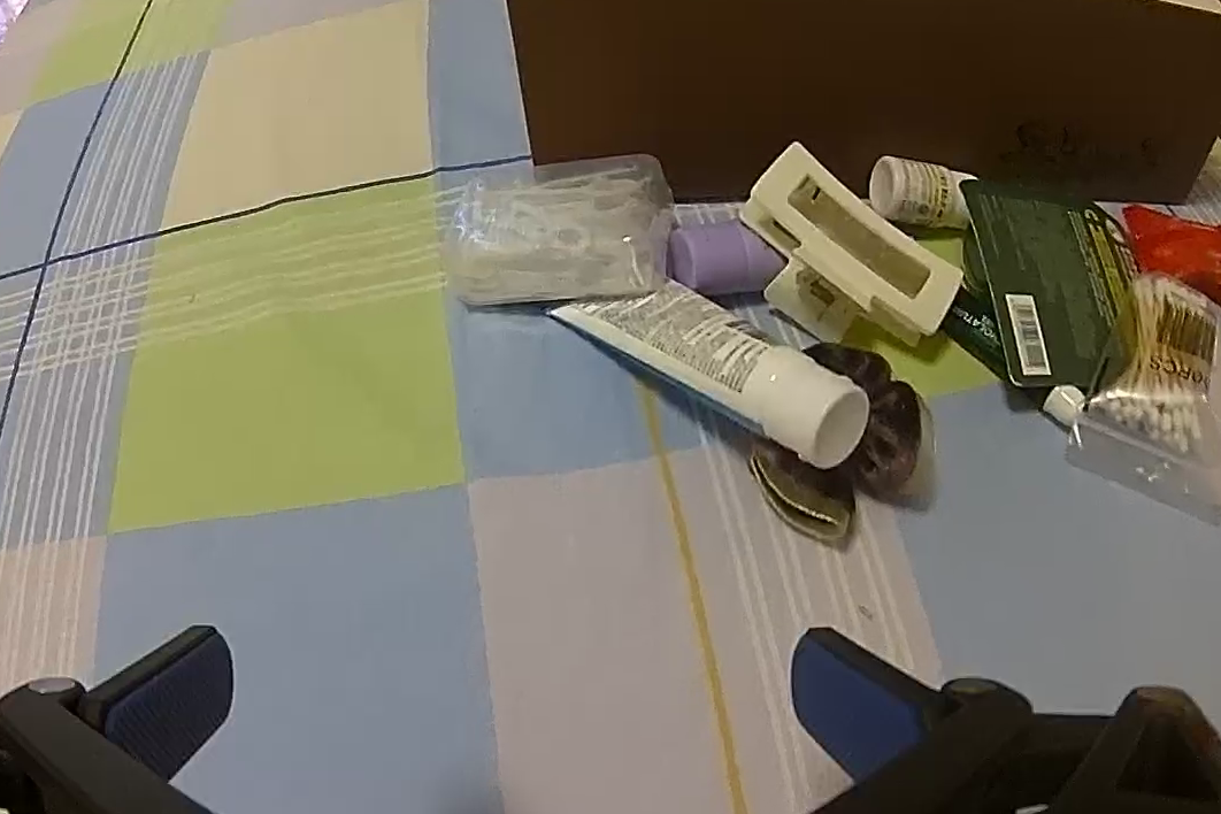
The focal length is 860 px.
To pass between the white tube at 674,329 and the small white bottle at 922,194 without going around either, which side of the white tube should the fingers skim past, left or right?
right
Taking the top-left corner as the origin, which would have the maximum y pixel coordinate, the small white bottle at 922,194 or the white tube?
the white tube
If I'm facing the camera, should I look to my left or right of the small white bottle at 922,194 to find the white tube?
right
